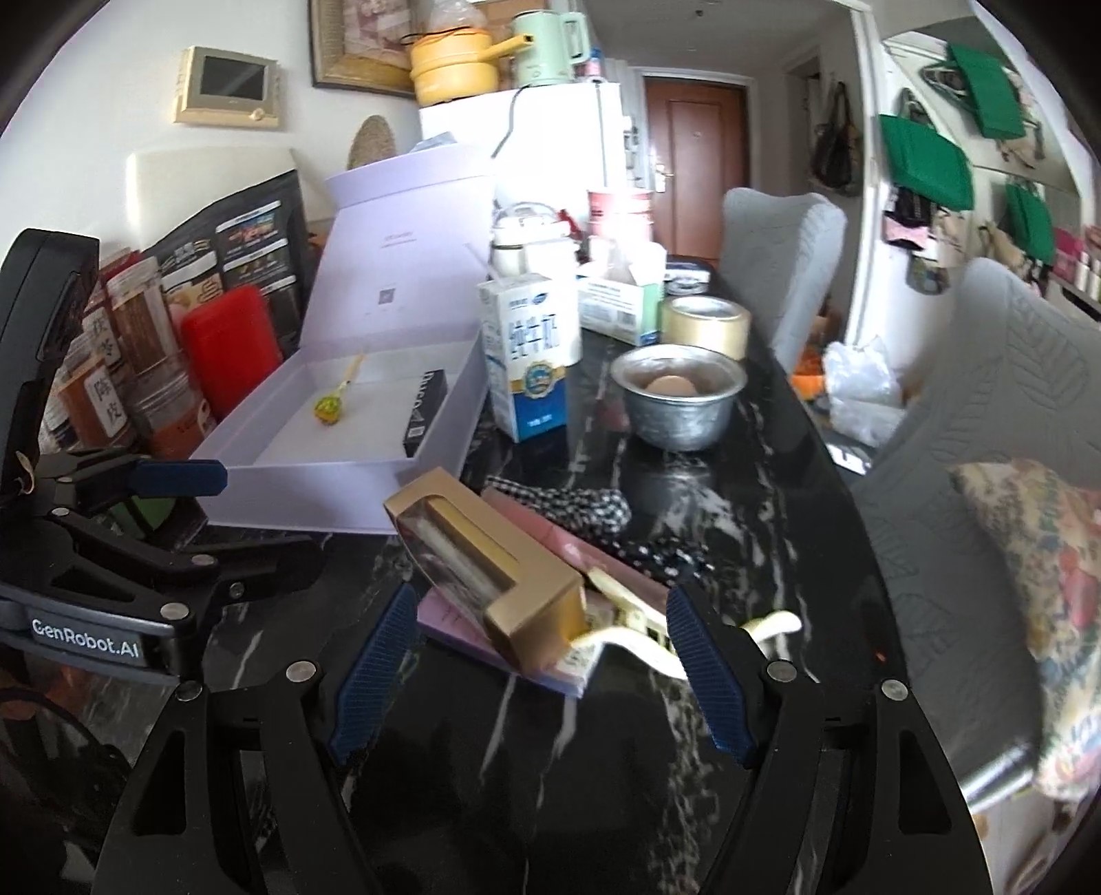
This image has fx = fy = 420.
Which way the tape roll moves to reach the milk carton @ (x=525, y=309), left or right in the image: left.
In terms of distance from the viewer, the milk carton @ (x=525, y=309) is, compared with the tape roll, closer.
